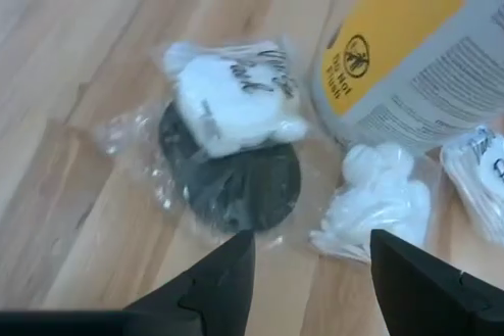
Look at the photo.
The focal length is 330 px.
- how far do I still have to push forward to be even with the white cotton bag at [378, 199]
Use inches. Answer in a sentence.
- The forward distance from the fingertips along the gripper's axis to the white cotton bag at [378, 199] is 3.3 inches.
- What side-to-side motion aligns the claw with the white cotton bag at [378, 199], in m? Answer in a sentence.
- Centering the tool tip on the white cotton bag at [378, 199] calls for a sideways translation of 0.042 meters right.
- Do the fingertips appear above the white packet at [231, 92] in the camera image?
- No.
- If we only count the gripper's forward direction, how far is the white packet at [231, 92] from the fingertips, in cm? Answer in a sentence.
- Looking down the gripper's axis, the fingertips are behind the white packet at [231, 92] by 9.1 centimeters.
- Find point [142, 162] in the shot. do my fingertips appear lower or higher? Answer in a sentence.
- In the shot, the fingertips appear lower than point [142, 162].
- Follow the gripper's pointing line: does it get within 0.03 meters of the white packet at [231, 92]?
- No
